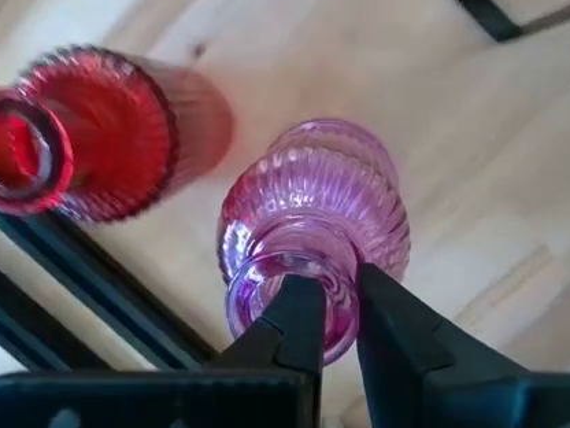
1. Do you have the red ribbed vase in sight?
yes
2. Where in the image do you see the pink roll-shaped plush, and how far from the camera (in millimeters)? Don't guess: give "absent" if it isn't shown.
absent
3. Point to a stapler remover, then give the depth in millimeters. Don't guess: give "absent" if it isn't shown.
absent
